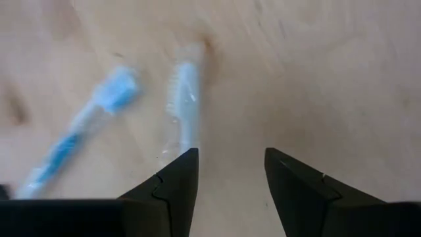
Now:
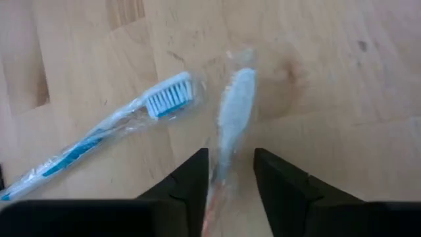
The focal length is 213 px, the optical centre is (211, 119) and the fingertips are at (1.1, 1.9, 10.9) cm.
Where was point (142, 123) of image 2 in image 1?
[104, 119]
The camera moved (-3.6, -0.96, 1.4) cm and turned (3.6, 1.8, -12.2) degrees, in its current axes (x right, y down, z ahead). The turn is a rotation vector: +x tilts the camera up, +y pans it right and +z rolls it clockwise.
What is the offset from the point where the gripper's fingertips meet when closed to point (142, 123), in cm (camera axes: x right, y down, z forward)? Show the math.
In image 1: (104, 119)
Lens distortion: small
With the camera's turn undone = (104, 119) rotated by (-3.6, -1.8, 12.2) degrees = (97, 109)
Disparity in x = 97 − 142 = -45 px
Pixels from centre = 97 − 211 = -114 px
Depth = (focal length × move right − pixels from centre × move ahead) / disparity = (213 × (-3.6) − (-114) × 1.4) / (-45) = (-766.8 − (-159.6)) / (-45) = -607.2 / (-45) = 13.5 cm
Right of the camera = (x − centre x) × depth / focal length = (142 − 211) × 13.5 / 213 = -4.4 cm
Down from the camera = (y − centre y) × depth / focal length = (123 − 119) × 13.5 / 213 = 0.3 cm
From the fingertips = (right, down, depth) − fingertips = (-4.4, 0.3, 13.5) − (1.1, 1.9, 10.9) = (-5.5, -1.6, 2.6) cm
Between the fingers? no
